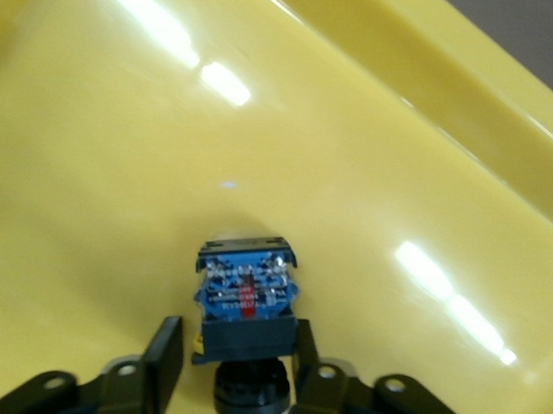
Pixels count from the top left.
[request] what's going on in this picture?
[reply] a black two-fingered gripper is positioned around a small blue and black component on a shiny yellow surface.
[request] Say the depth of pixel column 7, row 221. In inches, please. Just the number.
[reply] 5.8
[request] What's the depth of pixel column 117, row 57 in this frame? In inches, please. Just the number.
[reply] 5.8
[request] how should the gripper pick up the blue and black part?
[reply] gently, by its sides
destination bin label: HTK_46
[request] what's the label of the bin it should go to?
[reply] HTK_46
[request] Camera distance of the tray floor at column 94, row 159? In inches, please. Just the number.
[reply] 5.9
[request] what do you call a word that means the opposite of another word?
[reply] an antonym
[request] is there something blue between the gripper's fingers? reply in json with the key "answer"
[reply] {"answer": "yes"}
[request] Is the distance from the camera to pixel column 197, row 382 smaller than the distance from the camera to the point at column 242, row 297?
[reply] nope
